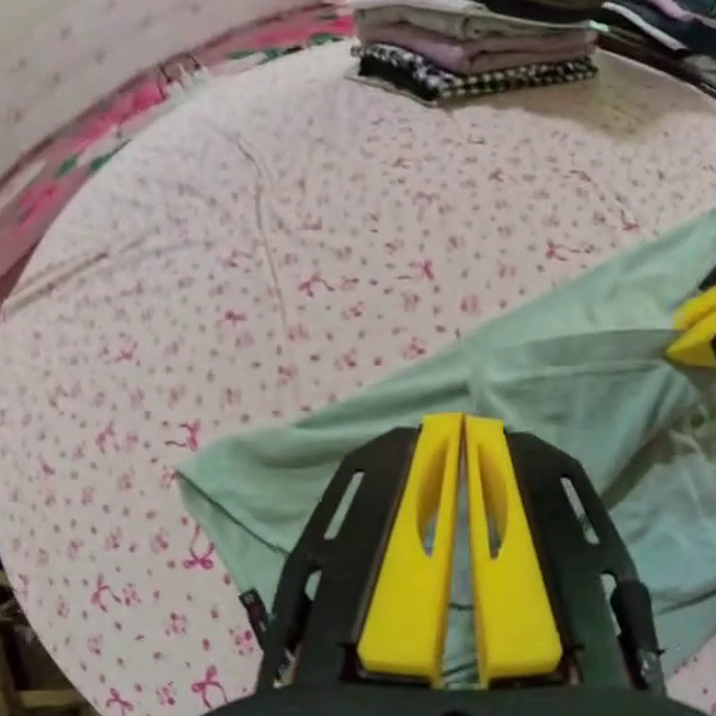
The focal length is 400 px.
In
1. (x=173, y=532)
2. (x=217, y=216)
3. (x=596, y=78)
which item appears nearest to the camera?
(x=173, y=532)

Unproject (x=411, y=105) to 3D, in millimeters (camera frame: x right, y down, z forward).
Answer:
(51, -334, 477)

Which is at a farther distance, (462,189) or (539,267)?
(462,189)

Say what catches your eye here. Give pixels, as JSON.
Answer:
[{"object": "light green cotton short-sleeve shirt", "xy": [570, 440]}]

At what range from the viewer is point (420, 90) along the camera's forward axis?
0.465 meters

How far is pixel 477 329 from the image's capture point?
250mm

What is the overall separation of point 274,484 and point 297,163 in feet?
1.171

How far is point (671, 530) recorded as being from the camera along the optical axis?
151 mm

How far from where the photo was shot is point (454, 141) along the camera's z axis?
0.404 meters

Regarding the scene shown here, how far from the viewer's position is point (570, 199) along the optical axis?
1.047 ft

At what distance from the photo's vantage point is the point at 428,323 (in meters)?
0.269

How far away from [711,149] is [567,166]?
0.253m

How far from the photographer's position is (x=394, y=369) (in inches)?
10.04

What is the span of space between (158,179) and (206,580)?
1.698 feet

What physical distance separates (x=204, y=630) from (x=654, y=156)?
0.599 m

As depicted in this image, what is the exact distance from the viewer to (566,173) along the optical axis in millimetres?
343

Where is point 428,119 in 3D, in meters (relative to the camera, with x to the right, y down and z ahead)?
(0.069, -0.292, 0.444)

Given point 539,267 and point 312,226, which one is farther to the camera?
point 312,226
